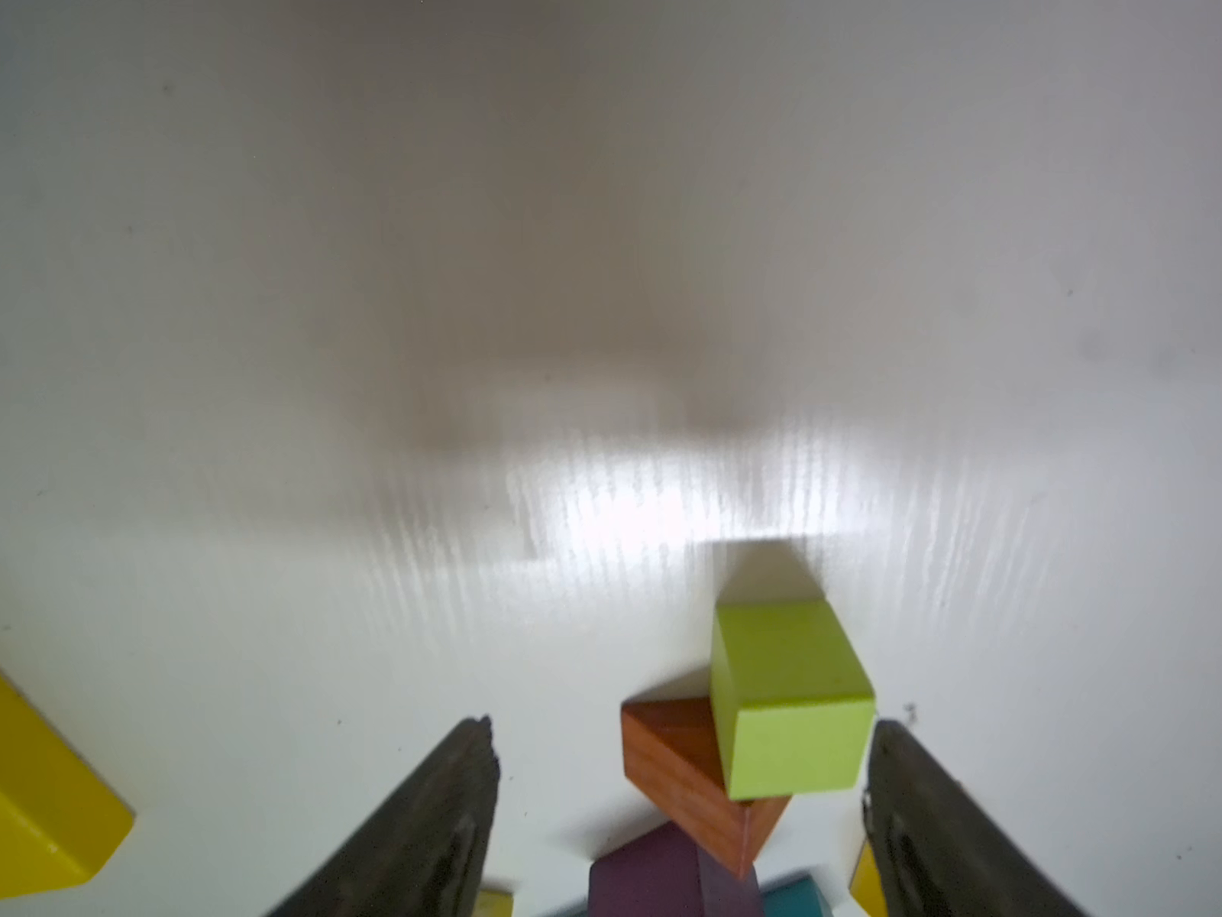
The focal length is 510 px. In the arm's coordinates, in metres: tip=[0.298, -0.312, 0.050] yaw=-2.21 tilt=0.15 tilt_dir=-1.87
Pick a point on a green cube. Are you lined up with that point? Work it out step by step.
Green cube: pixel (791, 685)
Spot straight below the gripper: (660, 612)
Gap right in the picture ≈ 0.026 m
Gap up in the picture ≈ -0.001 m
Picture right, in the arm's axes = (cos(yaw), sin(yaw)) = (cos(-2.21), sin(-2.21)) = (-0.597, -0.803)
Picture up, in the arm's axes = (-sin(yaw), cos(yaw)) = (0.803, -0.597)
Move = gap right × picture right + gap up × picture up = 0.026 × (-0.597, -0.803) + (-0.001) × (0.803, -0.597) = (-0.016, -0.020) m
Goal = tip + move = (0.298, -0.312) + (-0.016, -0.020) = (0.282, -0.332) m
Length of the move = √((-0.016)² + (-0.020)²) = 0.026 m
Lined up (within 0.02 m)? 0.026 ≥ 0.02, so no
